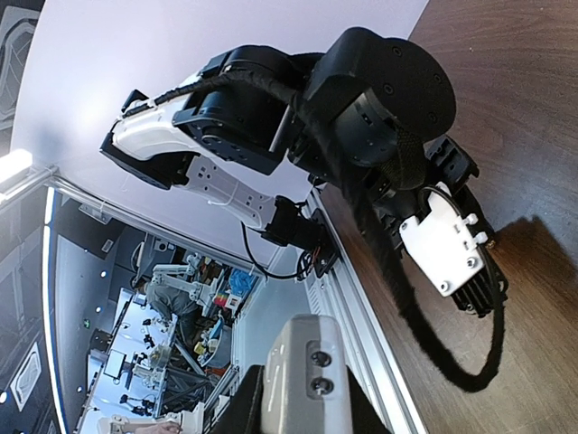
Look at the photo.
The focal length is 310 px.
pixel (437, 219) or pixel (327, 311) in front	Pixel (437, 219)
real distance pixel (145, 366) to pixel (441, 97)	370.0 cm
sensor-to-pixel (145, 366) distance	288.7 cm
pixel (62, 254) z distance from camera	356.0 cm
